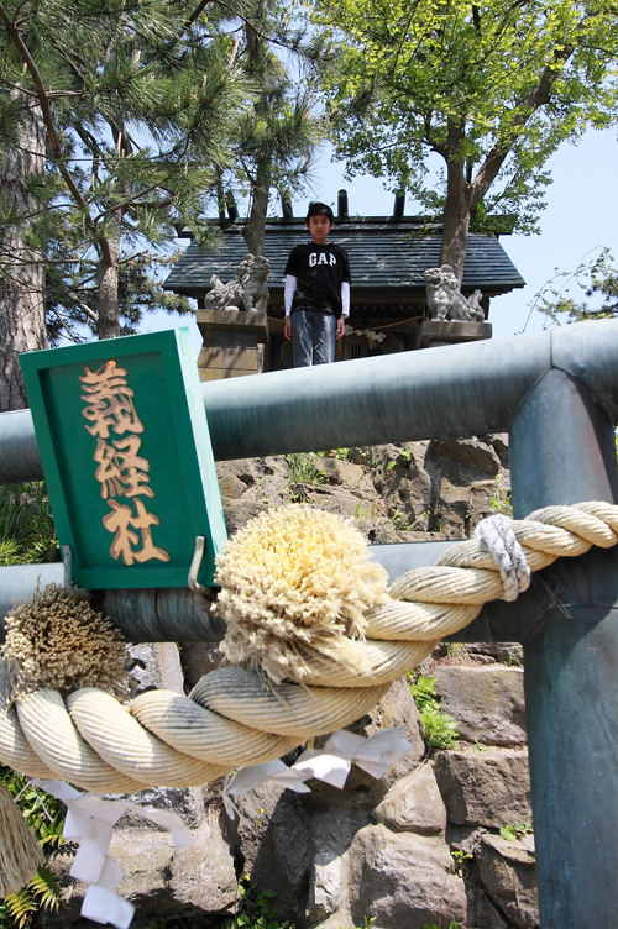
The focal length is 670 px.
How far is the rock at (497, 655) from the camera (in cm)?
453.1
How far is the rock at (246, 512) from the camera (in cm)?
464.5
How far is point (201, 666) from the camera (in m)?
4.48
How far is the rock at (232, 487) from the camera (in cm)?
511.7
